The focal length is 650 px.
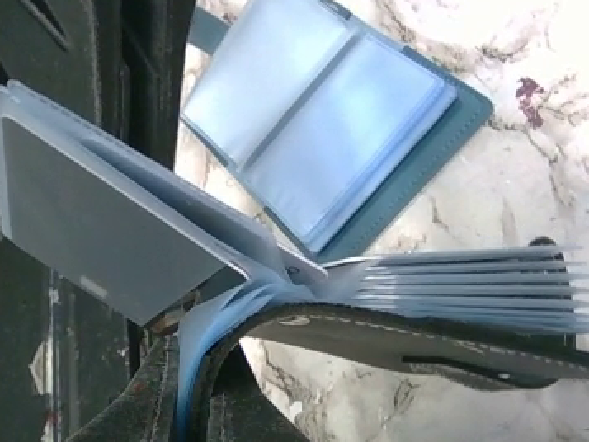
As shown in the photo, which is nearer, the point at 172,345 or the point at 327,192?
the point at 172,345

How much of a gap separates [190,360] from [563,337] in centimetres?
7.9

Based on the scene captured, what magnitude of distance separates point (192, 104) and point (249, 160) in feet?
0.196

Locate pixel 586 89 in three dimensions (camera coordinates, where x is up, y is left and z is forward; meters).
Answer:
(0.051, -0.114, 0.270)

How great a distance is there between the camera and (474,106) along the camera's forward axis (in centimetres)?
29.0

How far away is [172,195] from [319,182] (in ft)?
0.632

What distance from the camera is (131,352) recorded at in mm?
353

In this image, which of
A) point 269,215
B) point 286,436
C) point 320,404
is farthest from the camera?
point 269,215

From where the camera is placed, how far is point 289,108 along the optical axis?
13.35 inches

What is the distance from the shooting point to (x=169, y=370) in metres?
0.119

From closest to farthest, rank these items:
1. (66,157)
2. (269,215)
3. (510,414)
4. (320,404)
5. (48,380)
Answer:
(66,157)
(510,414)
(320,404)
(269,215)
(48,380)

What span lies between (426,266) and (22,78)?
0.103 metres

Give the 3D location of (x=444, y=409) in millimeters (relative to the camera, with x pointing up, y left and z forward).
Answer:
(-73, -58, 251)

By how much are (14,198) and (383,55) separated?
0.224 m

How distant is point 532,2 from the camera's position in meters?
0.299

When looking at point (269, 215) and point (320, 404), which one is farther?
point (269, 215)

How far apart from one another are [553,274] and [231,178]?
24.1 cm

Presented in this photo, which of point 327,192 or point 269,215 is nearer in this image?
point 327,192

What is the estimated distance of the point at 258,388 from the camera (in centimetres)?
10.9

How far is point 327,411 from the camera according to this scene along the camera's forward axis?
27.6 cm

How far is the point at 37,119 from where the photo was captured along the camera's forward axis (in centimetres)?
11.6

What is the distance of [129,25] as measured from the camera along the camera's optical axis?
16.2cm

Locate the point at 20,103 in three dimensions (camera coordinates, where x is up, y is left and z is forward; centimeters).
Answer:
(2.2, 5.1, 11.7)
